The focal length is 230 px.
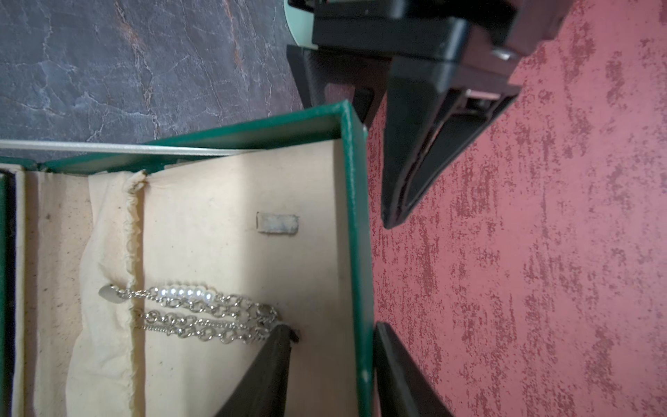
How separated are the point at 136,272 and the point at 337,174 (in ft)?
0.40

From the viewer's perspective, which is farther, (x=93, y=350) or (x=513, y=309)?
(x=513, y=309)

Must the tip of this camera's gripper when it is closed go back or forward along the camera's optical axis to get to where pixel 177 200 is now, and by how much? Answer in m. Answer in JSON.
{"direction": "forward", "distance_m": 0.026}

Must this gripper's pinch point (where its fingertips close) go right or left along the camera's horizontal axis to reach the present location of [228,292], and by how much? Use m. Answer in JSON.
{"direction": "left", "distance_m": 0.048}

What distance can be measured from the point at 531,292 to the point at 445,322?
12.8 cm

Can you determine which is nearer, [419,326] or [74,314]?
[74,314]

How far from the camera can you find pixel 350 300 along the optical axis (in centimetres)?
9.2

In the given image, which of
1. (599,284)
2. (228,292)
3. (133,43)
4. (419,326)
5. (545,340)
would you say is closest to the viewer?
(228,292)

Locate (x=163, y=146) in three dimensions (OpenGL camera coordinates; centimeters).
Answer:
(-6.8, 2.2, -9.6)

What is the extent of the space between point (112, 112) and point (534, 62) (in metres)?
0.49

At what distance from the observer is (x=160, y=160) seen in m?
0.12

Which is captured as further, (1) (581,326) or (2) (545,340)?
(2) (545,340)

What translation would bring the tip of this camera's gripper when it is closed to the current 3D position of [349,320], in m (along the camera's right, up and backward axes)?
(0.007, 0.008, 0.003)

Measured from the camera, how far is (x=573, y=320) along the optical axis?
29.0cm

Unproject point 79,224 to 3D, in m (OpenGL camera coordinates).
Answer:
(-0.146, -0.011, -0.136)

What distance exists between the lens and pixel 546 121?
309mm

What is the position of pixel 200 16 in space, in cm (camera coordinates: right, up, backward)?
(-13.3, 18.0, -24.0)

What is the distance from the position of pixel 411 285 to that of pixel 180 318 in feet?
1.26

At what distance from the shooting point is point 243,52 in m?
0.28

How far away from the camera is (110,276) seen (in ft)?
0.40

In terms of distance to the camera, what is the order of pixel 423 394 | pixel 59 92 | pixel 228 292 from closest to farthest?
pixel 423 394
pixel 228 292
pixel 59 92

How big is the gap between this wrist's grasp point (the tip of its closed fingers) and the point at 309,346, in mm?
11

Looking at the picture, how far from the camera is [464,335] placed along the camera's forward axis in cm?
36.6

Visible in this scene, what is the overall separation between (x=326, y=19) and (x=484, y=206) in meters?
0.36

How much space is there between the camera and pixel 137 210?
126 mm

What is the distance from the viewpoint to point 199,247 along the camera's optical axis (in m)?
0.12

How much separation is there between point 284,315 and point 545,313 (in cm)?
37.7
